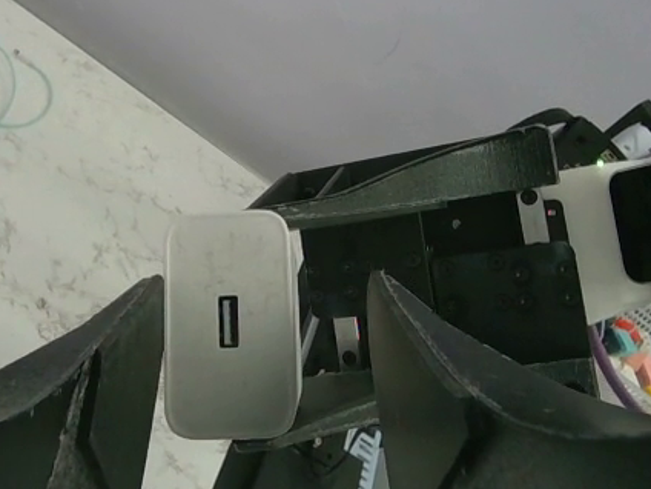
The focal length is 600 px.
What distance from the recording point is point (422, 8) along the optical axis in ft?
2.37

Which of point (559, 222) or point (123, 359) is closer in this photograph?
point (123, 359)

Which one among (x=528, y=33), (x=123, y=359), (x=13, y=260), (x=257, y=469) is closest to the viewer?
(x=123, y=359)

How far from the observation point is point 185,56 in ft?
2.71

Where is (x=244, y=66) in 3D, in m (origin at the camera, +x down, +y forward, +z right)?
(-0.247, 0.820, -0.112)

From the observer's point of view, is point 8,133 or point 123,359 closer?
point 123,359

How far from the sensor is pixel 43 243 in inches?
23.12

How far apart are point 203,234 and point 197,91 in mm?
762

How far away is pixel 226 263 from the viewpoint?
146 millimetres

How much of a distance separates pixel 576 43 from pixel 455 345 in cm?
71.8

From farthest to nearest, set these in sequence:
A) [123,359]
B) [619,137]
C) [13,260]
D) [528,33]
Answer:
[528,33] → [13,260] → [619,137] → [123,359]

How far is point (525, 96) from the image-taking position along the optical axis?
769 millimetres

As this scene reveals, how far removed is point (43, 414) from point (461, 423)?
5.1 centimetres

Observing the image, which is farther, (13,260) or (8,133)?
(8,133)

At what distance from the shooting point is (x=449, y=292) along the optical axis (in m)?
0.23

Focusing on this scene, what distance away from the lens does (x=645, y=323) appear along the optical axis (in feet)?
3.70

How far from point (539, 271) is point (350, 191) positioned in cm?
7.8

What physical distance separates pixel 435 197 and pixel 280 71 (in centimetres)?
65.6

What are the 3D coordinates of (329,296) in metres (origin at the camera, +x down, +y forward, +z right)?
(0.021, 0.249, 0.001)

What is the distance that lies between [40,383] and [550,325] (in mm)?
183

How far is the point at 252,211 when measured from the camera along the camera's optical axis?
0.490 ft

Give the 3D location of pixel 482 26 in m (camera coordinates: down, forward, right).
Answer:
(-0.261, 0.724, 0.188)

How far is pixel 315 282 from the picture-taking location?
0.25 m
